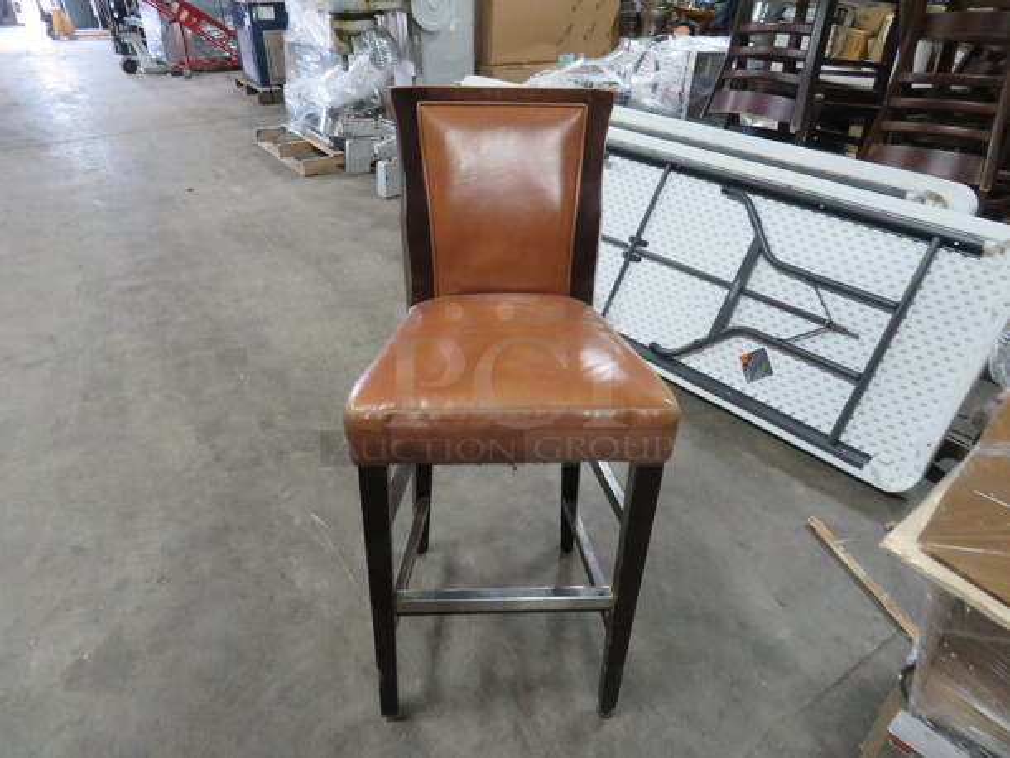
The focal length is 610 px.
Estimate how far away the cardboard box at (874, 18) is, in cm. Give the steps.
Opposite edges: (854, 13), (893, 13)
True size ≈ 25.4 cm
Size in pixels = 893 - 854 = 39 px
Distance = focal length · true size / size in pixels = 610 · 25.4 / 39 = 397.3 cm
